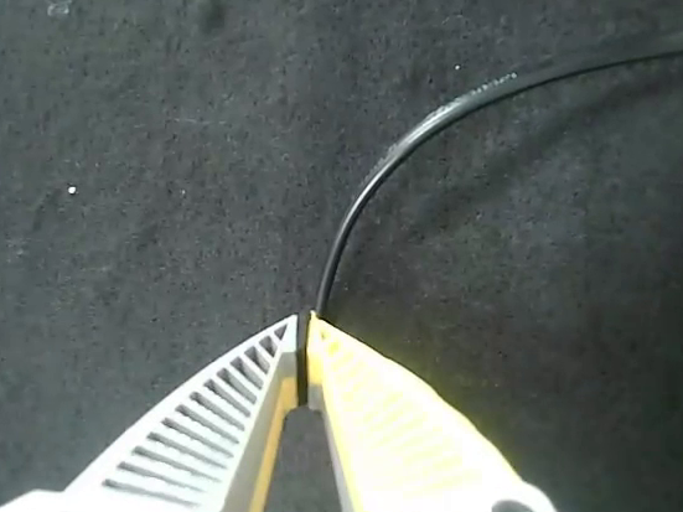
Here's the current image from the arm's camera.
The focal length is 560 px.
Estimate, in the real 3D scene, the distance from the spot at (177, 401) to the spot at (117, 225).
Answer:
0.076 m or so.
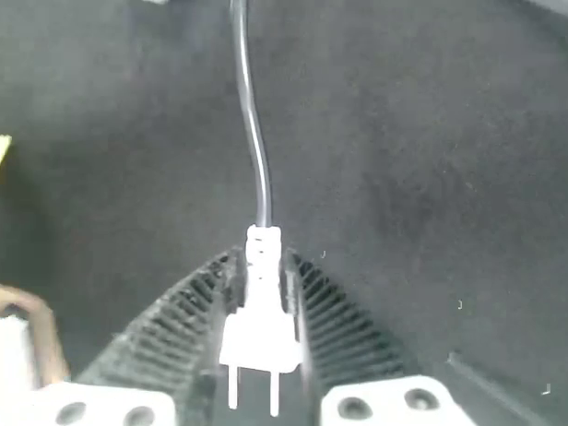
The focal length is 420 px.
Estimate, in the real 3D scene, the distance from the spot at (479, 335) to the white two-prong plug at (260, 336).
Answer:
0.151 m or so.
